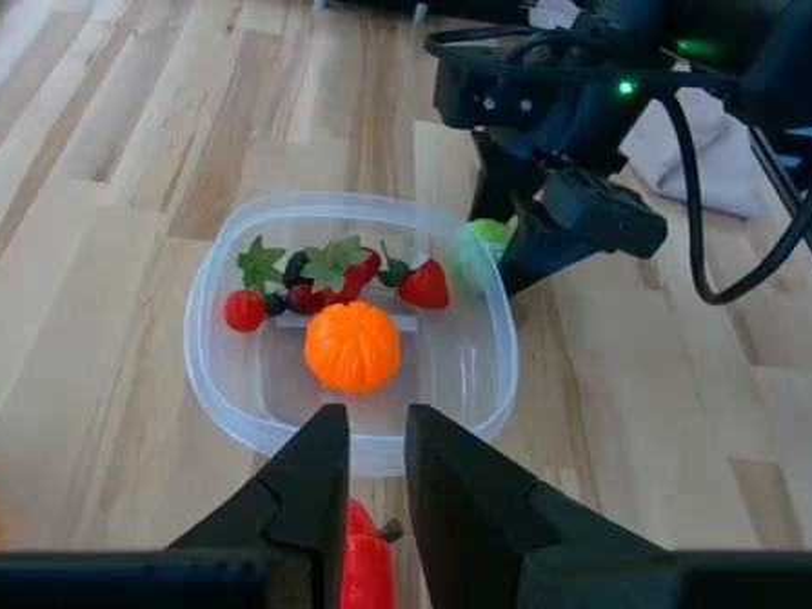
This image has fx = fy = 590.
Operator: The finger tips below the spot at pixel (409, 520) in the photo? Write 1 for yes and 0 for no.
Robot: 0
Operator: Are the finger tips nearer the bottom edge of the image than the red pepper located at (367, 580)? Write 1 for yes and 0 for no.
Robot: 0
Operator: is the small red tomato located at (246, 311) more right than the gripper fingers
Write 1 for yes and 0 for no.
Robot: 0
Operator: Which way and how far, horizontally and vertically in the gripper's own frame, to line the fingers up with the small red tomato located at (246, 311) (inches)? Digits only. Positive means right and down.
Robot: -2.4, 2.0
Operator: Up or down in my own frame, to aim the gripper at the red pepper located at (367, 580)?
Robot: down
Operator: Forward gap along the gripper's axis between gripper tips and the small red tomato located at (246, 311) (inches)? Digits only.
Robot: 9.0
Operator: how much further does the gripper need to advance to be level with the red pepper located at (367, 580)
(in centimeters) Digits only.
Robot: 9.5
